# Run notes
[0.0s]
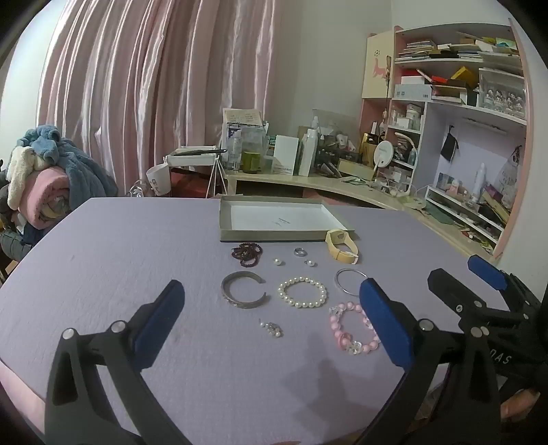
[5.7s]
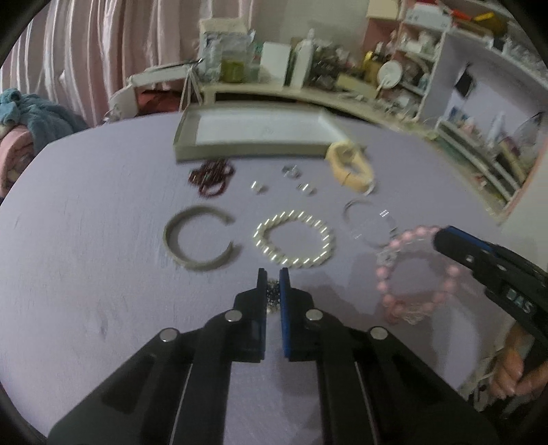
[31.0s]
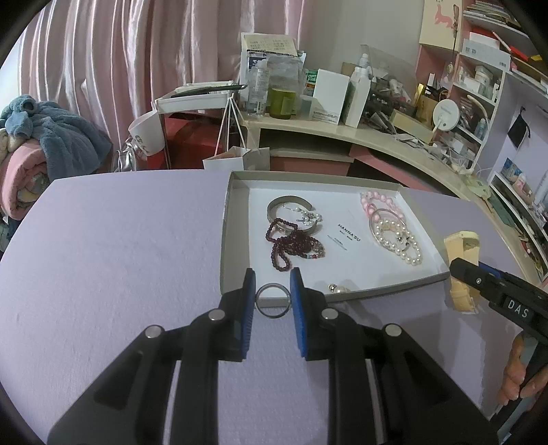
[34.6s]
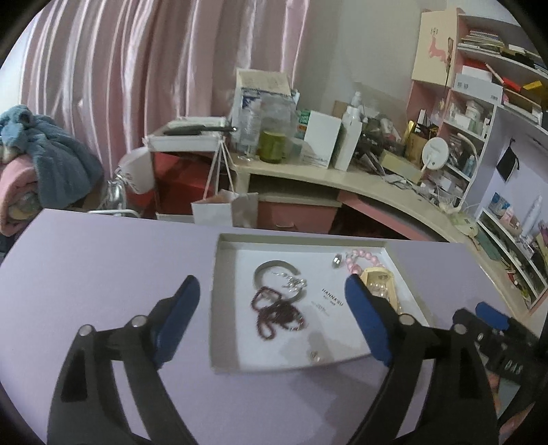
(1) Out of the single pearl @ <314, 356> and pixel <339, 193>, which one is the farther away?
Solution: pixel <339, 193>
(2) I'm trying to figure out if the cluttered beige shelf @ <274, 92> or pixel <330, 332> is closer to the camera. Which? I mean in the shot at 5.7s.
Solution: pixel <330, 332>
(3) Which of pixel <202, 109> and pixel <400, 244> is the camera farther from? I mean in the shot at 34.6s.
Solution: pixel <202, 109>
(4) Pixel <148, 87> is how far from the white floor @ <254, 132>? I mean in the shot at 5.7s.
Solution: 766 mm
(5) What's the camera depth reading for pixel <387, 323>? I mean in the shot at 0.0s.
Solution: 77 mm
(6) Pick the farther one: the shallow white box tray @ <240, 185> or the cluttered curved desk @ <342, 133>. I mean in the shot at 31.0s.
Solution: the cluttered curved desk
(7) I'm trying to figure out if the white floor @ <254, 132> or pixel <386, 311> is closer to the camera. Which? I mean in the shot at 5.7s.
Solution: pixel <386, 311>
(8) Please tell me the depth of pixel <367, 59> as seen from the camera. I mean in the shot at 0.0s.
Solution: 1045 mm
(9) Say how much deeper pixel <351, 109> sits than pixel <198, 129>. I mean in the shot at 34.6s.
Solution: 245 mm
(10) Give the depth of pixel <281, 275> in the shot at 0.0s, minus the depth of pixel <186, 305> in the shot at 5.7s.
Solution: 191 mm
